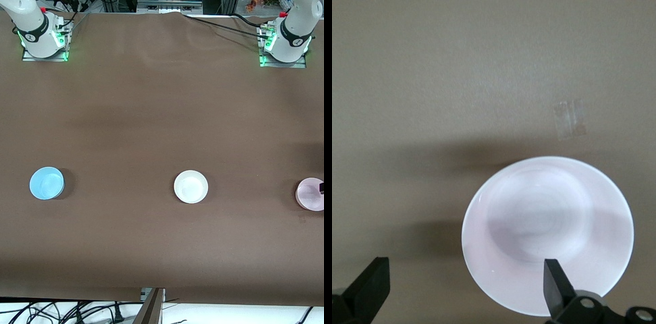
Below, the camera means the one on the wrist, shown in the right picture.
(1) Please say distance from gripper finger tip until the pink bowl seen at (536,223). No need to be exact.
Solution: The separation between the fingertips and the pink bowl seen at (536,223) measures 8 centimetres.
